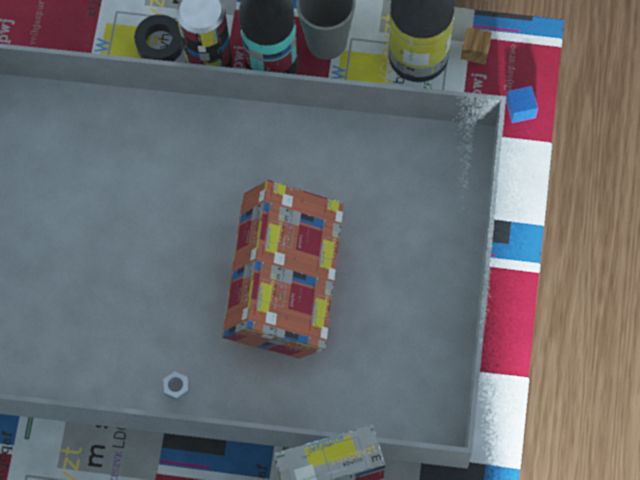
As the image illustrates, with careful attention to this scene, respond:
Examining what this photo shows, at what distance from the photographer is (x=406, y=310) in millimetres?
1879

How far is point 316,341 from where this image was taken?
5.936ft

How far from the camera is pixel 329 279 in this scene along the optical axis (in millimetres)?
1835

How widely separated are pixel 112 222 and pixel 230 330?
211mm

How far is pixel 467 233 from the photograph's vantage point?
6.256 feet

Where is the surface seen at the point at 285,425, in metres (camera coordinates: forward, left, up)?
(1.838, 0.037, -0.199)

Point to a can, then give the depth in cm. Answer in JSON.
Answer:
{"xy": [204, 32], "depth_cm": 185.3}

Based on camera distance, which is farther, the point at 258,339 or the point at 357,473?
the point at 258,339

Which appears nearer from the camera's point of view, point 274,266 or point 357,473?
point 357,473

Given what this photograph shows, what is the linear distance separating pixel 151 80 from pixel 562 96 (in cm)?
90.5

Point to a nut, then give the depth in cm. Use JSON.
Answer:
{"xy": [173, 378], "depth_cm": 184.8}

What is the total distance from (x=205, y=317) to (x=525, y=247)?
36.2 centimetres

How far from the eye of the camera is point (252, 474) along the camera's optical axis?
182.4 cm

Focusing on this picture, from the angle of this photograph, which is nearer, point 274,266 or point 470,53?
point 274,266

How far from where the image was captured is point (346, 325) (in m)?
1.874

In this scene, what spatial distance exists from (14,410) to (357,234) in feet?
1.378

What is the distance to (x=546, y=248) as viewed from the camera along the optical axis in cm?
257.0

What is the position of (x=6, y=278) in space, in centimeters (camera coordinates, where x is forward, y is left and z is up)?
(189.9, 34.7, -4.3)

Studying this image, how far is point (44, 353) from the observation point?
1870 millimetres
